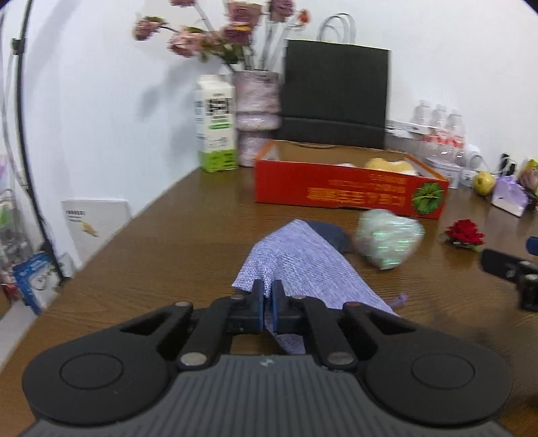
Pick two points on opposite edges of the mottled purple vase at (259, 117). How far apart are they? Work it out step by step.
Physical size ~ 10.1 cm
Edge pixels: (236, 119), (279, 117)
Size in the image = sqrt((279 - 236)**2 + (119 - 117)**2) = 43 px
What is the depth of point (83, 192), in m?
0.834
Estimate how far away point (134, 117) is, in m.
0.690
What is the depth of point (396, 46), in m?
0.512
